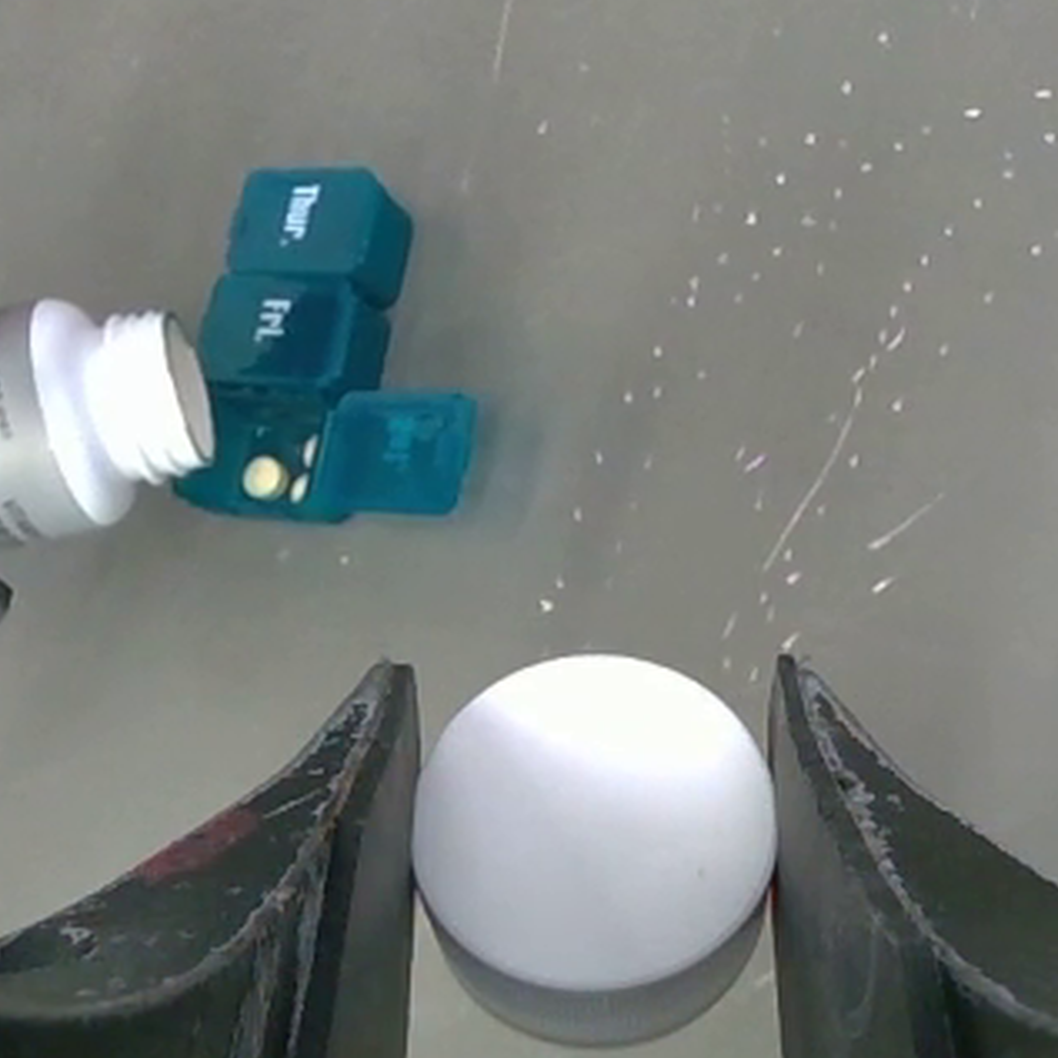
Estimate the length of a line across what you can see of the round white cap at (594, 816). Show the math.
True span ~ 4.0 cm
Edges: (594, 655), (594, 1046)
Span in the image = 1046 - 655 = 391 px
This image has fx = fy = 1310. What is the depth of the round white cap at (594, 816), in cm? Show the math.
Depth = focal length * true span / span in the image = 1310 * 4.0 / 391 = 13.4 cm
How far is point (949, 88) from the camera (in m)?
0.30
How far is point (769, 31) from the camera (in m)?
0.32
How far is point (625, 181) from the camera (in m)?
0.32
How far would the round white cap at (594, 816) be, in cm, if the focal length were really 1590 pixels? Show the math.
Depth = focal length * true span / span in the image = 1590 * 4.0 / 391 = 16.3 cm
